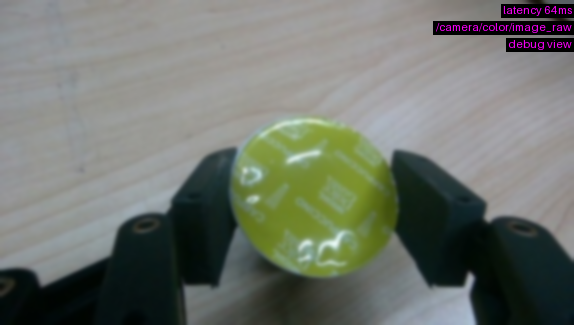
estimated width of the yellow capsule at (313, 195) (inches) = 1.8
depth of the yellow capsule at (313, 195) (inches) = 3.1
